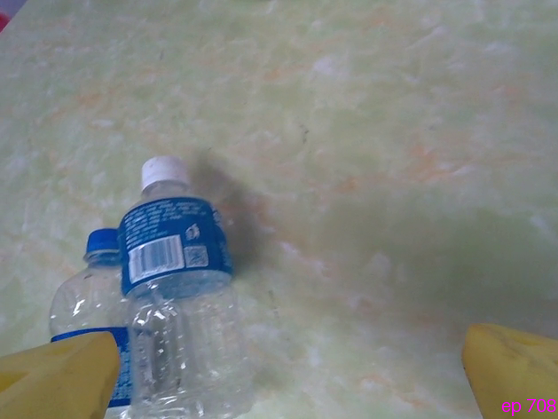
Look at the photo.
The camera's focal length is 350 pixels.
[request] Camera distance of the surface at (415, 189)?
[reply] roughly 21.4 centimeters
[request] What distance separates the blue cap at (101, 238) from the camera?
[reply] roughly 23.1 centimeters
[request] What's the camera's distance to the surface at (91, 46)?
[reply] roughly 39.0 centimeters
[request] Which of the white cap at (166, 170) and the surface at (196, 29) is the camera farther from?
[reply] the surface at (196, 29)
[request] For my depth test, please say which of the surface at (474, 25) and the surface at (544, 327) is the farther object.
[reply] the surface at (474, 25)
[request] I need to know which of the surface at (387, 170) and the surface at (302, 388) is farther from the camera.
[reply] the surface at (387, 170)
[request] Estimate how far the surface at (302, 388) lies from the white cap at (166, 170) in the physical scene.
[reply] roughly 15.8 centimeters
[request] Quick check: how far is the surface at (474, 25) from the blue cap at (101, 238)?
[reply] roughly 29.9 centimeters
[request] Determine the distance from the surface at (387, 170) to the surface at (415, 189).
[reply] roughly 2.2 centimeters
